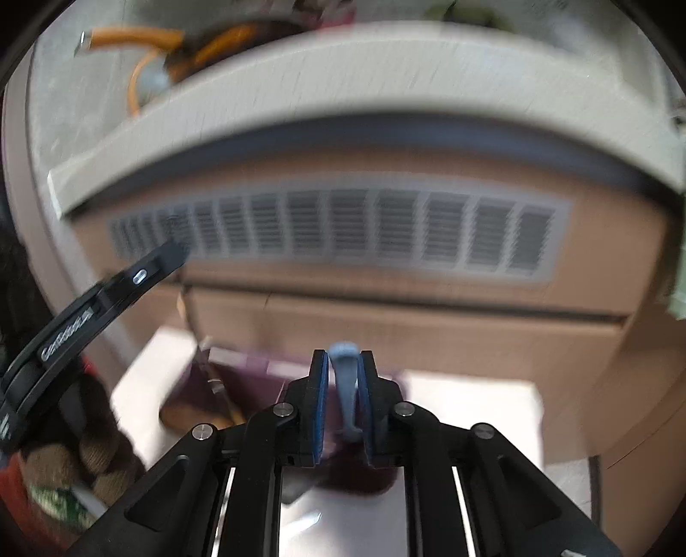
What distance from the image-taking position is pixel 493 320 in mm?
228

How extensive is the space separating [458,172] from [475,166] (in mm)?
14

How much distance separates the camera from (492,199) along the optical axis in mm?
163

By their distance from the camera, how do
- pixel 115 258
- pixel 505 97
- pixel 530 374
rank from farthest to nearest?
pixel 115 258 > pixel 530 374 > pixel 505 97

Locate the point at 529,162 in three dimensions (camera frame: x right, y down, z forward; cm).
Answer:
(13.5, -9.2, 13.7)

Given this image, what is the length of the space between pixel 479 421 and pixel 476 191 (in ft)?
0.749

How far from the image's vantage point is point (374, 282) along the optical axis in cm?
23.4

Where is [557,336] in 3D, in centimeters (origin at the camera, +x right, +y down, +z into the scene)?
(23.0, 4.9, 20.9)

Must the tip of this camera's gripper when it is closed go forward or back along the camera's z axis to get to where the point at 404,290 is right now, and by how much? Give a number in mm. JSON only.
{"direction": "forward", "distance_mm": 101}

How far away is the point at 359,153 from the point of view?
6.74 inches

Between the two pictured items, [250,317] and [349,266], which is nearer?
[349,266]

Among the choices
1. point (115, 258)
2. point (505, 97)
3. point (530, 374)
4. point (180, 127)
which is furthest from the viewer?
point (115, 258)

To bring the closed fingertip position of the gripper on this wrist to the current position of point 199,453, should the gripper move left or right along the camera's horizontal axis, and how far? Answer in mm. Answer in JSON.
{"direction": "left", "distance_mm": 41}

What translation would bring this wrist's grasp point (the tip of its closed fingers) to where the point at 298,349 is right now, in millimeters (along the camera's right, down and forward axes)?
(-55, 37, 193)

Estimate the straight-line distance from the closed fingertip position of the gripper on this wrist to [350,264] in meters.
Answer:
0.116

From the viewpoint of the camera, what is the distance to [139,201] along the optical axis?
0.813 feet

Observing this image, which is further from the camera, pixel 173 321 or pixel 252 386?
pixel 173 321

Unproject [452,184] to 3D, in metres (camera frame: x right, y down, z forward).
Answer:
(0.079, -0.076, 0.166)

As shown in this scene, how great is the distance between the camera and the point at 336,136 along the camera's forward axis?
6.59 inches

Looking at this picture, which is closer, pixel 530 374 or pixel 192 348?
pixel 530 374

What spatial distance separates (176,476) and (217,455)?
1.5 cm

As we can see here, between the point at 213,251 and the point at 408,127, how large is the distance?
0.226 meters

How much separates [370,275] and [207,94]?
207 mm

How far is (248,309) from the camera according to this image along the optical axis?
12.02 inches

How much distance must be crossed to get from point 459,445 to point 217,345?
21.6cm

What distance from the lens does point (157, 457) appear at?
0.213 meters

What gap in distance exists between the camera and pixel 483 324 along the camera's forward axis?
0.231 m
